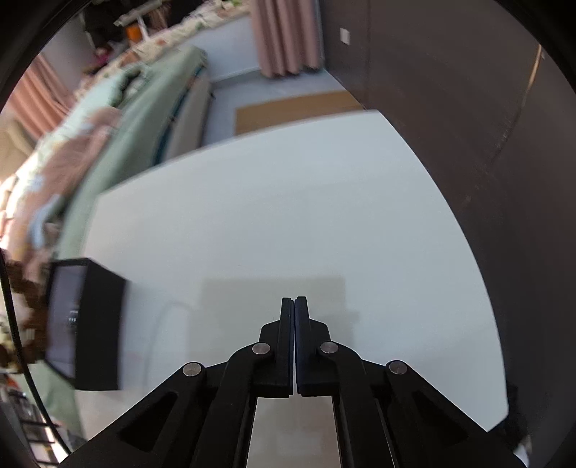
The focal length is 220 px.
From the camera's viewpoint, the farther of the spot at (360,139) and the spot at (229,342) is the spot at (360,139).
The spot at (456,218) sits 52.9 cm from the camera.
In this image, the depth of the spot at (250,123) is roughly 100.2 cm.
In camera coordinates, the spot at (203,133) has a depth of 103.2 cm.
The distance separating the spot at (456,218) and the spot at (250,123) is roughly 101.7 cm.
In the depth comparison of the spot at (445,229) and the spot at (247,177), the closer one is the spot at (445,229).
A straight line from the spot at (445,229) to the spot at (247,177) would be 19.6 cm long.
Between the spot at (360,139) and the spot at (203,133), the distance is 110.7 cm.
